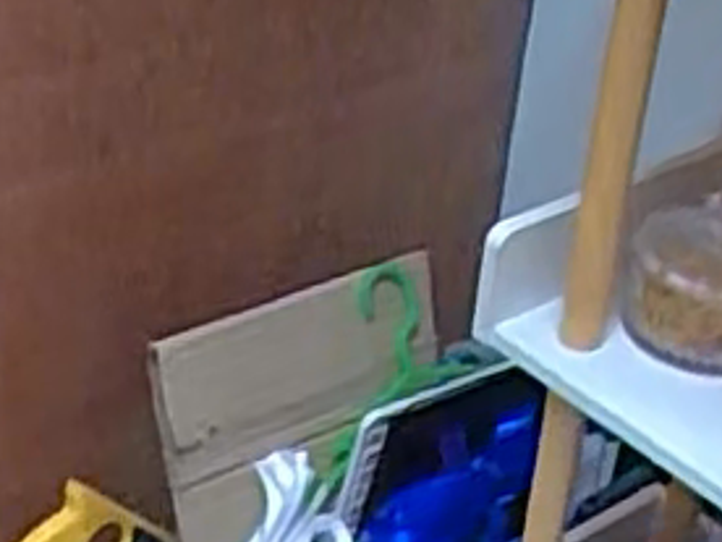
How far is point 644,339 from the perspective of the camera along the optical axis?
3.342ft

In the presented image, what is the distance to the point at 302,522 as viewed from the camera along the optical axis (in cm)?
130.4

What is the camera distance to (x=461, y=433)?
135.2 cm

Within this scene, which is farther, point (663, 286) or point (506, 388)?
point (506, 388)

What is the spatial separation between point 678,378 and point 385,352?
0.42 metres

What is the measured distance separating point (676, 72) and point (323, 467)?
1.541 ft

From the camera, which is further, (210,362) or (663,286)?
(210,362)

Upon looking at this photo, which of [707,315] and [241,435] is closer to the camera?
[707,315]

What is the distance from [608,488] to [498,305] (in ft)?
1.18

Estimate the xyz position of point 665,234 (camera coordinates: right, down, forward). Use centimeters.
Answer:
(20.0, -2.4, 103.0)

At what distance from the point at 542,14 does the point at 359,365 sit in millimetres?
519

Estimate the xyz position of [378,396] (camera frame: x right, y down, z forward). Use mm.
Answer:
(15, 105, 1336)

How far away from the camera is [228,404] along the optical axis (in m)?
1.25

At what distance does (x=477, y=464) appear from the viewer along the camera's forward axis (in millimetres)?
1347

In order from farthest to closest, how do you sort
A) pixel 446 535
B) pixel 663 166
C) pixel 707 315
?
1. pixel 446 535
2. pixel 663 166
3. pixel 707 315

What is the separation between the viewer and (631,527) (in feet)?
4.20

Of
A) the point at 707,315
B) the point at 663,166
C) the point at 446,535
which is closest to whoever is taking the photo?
the point at 707,315

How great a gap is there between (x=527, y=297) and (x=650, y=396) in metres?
0.10

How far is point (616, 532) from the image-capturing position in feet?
4.20

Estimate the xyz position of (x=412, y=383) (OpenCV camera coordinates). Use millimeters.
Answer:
(44, 97, 1371)

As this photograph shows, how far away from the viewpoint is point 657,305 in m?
1.01

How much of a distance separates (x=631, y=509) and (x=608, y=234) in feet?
1.19

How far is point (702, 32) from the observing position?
102.9 centimetres
